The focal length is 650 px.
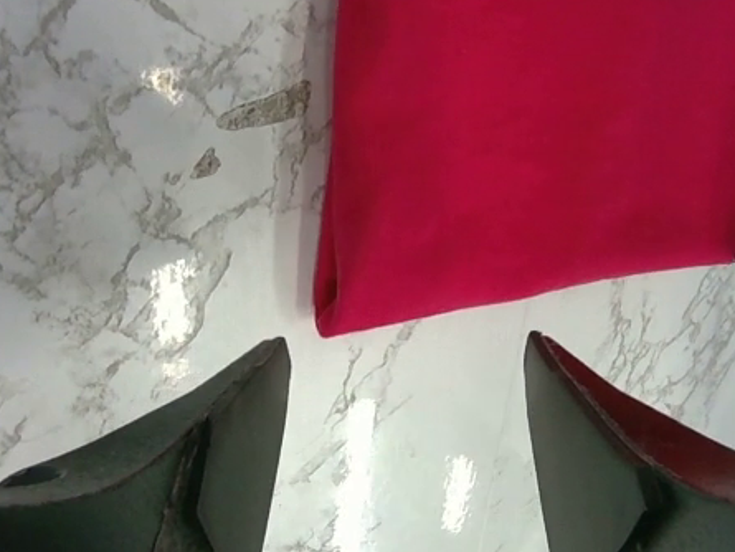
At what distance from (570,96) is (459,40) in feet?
0.165

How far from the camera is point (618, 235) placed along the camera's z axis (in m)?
0.242

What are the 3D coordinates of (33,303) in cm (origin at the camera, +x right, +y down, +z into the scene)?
(-7.8, 0.6, 15.6)

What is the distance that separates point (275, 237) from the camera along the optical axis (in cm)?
18.3

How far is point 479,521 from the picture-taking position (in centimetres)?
30.1

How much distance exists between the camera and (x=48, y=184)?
0.148 metres

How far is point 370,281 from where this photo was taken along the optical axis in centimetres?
18.6

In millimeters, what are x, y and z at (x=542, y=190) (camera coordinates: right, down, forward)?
(59, -29, 216)

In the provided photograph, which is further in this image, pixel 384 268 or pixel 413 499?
pixel 413 499

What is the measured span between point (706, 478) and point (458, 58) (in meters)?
0.140

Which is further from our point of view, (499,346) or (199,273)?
(499,346)

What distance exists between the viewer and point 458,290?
20.7cm

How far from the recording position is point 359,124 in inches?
6.82

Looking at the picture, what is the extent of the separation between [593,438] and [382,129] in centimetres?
11.1

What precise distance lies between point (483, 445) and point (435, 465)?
0.086ft

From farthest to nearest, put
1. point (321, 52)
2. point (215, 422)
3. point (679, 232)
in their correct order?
point (679, 232)
point (321, 52)
point (215, 422)

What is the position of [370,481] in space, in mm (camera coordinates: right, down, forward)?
(2, 78, 247)

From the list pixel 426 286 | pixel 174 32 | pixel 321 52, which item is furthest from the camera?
pixel 426 286

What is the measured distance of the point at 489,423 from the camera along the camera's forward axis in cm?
27.4

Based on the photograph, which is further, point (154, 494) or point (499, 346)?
point (499, 346)

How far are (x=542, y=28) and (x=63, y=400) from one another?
6.71 inches

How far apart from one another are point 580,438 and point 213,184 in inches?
4.37

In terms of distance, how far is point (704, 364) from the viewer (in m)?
0.369
